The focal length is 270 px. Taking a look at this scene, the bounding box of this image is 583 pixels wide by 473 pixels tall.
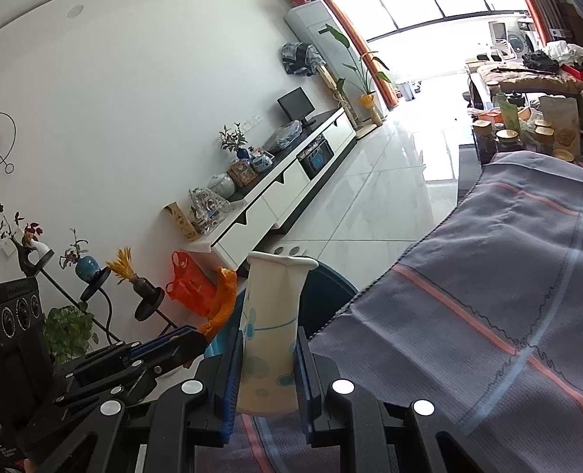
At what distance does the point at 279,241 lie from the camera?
6.115 feet

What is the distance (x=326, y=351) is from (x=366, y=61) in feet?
11.40

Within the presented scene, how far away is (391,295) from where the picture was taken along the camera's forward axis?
180mm

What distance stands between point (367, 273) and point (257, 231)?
791mm

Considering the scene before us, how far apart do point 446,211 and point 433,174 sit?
0.45 meters

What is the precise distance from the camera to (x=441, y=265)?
17.4cm

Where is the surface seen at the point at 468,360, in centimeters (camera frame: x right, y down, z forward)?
(10.1, 6.4, 11.5)

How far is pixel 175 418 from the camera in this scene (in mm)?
55

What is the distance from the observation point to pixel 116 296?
1.33 meters

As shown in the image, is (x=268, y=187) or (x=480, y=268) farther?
(x=268, y=187)

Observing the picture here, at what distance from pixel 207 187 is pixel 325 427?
1.90 metres

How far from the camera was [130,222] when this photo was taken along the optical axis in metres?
1.46

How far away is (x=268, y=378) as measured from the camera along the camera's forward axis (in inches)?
3.69

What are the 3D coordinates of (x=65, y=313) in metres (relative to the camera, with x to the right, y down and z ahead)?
(-1.146, 0.362, 0.979)

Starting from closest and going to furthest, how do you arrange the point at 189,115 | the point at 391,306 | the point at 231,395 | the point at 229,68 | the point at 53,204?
the point at 231,395 < the point at 391,306 < the point at 53,204 < the point at 189,115 < the point at 229,68

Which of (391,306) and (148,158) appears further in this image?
(148,158)

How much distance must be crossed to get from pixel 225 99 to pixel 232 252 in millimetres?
1311

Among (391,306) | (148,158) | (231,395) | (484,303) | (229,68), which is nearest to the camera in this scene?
(231,395)

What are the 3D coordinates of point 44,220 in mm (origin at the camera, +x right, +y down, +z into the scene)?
(-1400, -150, 1068)

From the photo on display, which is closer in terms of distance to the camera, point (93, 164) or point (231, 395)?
point (231, 395)

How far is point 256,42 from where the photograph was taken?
2.24 m

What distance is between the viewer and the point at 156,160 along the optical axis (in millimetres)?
1598

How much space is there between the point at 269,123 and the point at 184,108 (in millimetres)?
803
